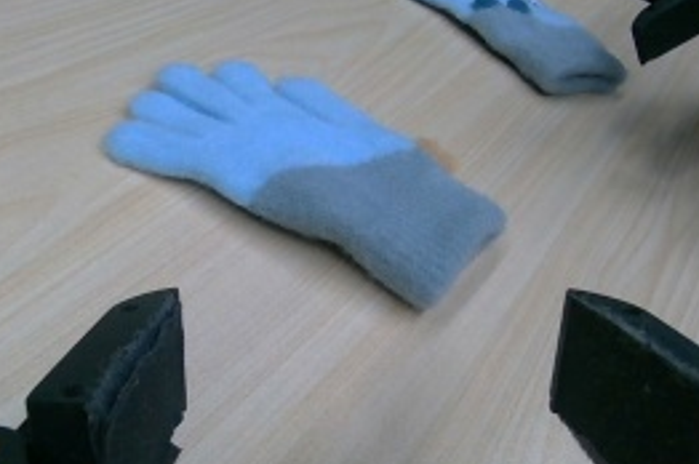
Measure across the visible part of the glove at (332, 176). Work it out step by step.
Real size: about 13.1 cm
Endpoints: (152, 90), (482, 249)
Size in the image = sqrt((482 - 152)^2 + (249 - 90)^2) = 366 px
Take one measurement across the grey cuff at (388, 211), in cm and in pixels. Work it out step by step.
Real size: about 5.8 cm
Endpoints: (314, 169), (471, 259)
Size in the image = sqrt((471 - 314)^2 + (259 - 169)^2) = 181 px
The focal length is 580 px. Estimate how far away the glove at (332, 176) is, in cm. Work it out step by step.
Depth = focal length * real size / size in the image = 580 * 13.1 / 366 = 20.8 cm
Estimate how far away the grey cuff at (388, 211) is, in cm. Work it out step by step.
Depth = focal length * real size / size in the image = 580 * 5.8 / 181 = 18.6 cm
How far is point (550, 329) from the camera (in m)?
0.19
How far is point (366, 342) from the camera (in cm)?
16.9
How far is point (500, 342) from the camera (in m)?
0.18
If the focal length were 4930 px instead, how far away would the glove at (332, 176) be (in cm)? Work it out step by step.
Depth = focal length * real size / size in the image = 4930 * 13.1 / 366 = 176.5 cm
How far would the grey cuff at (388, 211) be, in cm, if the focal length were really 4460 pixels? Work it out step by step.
Depth = focal length * real size / size in the image = 4460 * 5.8 / 181 = 142.9 cm
